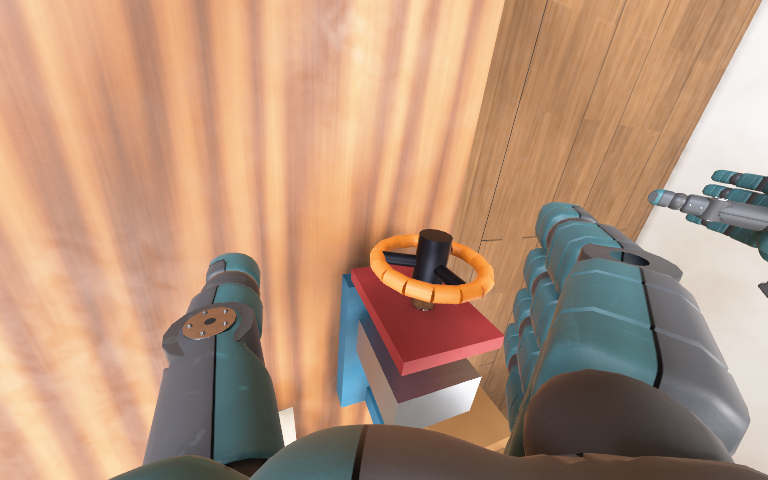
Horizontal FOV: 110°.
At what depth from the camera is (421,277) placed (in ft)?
0.80

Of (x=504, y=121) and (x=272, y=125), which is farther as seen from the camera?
(x=504, y=121)

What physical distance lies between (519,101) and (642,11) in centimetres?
78.2

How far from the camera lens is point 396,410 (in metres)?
0.23

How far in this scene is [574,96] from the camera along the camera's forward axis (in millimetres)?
1382

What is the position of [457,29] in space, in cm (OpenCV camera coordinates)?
(7.3, -21.0, 27.2)

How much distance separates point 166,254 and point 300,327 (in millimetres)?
167

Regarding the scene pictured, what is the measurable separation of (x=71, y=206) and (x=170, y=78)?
13.0cm

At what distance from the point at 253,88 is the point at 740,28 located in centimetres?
291.7

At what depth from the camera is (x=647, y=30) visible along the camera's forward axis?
1.39 metres

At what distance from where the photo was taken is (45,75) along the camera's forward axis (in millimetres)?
184

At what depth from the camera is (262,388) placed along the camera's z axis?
0.09 meters

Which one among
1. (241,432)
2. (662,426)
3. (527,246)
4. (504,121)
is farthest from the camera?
(527,246)

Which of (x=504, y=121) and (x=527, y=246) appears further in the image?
(x=527, y=246)

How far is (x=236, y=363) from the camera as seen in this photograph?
91mm

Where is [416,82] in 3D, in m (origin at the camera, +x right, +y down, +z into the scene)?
(0.033, -0.161, 0.278)

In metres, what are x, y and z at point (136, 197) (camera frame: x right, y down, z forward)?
(-0.209, -0.036, 0.230)

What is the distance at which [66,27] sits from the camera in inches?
7.04

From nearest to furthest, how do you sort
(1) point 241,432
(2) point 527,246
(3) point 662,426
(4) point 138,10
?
(3) point 662,426, (1) point 241,432, (4) point 138,10, (2) point 527,246

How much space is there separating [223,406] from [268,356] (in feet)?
1.01

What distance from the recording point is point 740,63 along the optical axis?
1.71 m

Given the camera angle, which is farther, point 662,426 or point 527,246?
point 527,246

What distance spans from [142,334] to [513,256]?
1802mm
